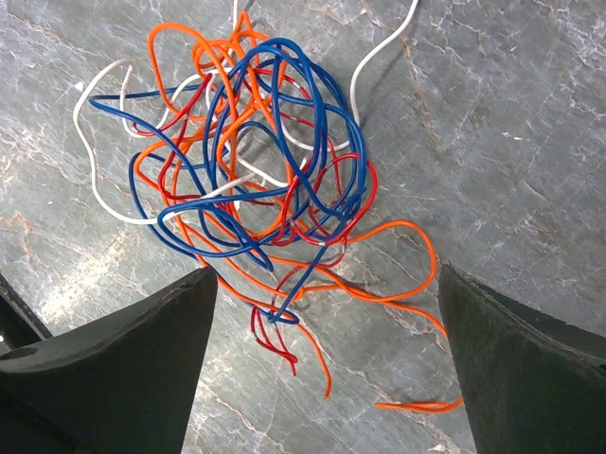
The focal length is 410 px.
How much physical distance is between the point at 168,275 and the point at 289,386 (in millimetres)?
87

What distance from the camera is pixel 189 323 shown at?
0.12 m

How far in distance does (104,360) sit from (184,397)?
4.7 cm

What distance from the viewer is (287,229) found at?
0.18 m

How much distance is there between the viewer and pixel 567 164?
155mm

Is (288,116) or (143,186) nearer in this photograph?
(288,116)

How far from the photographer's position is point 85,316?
245 millimetres

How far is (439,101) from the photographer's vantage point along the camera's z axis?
0.538ft

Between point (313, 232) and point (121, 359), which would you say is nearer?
point (121, 359)

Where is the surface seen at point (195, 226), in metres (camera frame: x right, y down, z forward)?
(-0.054, 0.000, 0.210)

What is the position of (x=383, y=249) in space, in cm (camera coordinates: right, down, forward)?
(3.7, 1.0, 18.5)

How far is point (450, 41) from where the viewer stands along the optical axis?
0.16 metres

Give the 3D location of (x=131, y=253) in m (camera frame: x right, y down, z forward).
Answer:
(-0.092, 0.014, 0.225)

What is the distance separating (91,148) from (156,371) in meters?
0.16

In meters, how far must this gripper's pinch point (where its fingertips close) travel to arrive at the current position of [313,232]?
0.04

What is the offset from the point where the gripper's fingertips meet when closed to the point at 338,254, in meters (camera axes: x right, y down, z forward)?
(0.008, -0.004, 0.042)

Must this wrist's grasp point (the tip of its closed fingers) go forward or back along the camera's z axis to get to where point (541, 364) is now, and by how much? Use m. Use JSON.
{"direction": "back", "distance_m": 0.074}

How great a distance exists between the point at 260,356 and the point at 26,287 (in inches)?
5.91

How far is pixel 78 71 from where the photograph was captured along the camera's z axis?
21.0cm

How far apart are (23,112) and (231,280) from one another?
0.14 m

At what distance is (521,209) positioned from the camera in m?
0.16

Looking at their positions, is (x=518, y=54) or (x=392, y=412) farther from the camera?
(x=392, y=412)

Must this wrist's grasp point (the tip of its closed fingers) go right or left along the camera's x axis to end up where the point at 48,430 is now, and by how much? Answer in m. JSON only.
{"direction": "left", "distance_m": 0.048}

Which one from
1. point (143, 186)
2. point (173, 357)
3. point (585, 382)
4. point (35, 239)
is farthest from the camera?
point (35, 239)

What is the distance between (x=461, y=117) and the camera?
0.534ft

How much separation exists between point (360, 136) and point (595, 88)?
91 millimetres

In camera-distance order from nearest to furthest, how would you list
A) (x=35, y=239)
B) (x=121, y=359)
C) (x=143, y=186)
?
(x=121, y=359) → (x=143, y=186) → (x=35, y=239)
